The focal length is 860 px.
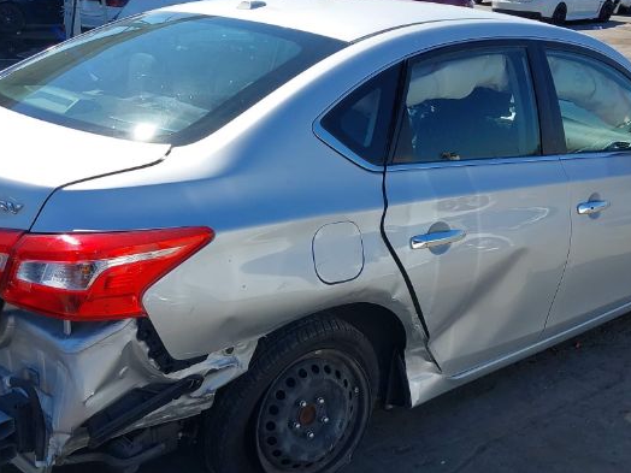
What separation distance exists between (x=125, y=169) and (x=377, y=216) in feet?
2.98

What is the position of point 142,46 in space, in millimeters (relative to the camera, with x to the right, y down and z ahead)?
(-718, -788, 3592)

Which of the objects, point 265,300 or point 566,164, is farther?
point 566,164

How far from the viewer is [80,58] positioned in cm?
366

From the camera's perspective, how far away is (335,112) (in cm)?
305

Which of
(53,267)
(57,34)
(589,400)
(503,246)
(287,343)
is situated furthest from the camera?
(57,34)

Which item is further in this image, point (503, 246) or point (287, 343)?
point (503, 246)

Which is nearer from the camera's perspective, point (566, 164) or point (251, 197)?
point (251, 197)

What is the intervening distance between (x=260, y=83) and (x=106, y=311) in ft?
3.48

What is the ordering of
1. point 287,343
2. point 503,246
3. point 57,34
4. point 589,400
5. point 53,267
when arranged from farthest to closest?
1. point 57,34
2. point 589,400
3. point 503,246
4. point 287,343
5. point 53,267

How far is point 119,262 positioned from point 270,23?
1465 millimetres

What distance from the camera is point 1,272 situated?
2.50 meters

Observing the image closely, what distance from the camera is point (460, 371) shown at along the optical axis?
3669mm

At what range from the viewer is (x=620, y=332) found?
506cm

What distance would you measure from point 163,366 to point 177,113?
91 centimetres

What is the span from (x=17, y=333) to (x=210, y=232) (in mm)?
656

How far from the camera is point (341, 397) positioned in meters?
3.34

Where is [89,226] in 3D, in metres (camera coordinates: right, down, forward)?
(-0.65, -0.03, 2.45)

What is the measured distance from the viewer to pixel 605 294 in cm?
431

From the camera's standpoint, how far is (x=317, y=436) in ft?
10.9

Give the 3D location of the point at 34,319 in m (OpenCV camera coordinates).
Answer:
(-0.84, 0.25, 2.53)

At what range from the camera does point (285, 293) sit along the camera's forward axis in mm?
2832

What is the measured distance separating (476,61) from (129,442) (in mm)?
2059
